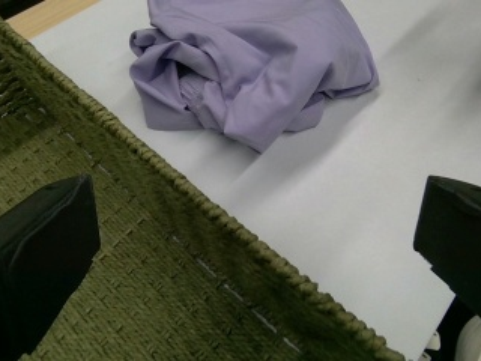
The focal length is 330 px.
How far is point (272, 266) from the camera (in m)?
0.128
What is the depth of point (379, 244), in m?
0.250
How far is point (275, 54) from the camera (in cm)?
26.8
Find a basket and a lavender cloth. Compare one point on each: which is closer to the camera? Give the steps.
Basket: pixel (188, 295), depth ≈ 23.0 cm
Lavender cloth: pixel (241, 63), depth ≈ 26.8 cm
Comparison: 23.0 < 26.8
Closer to the camera: basket
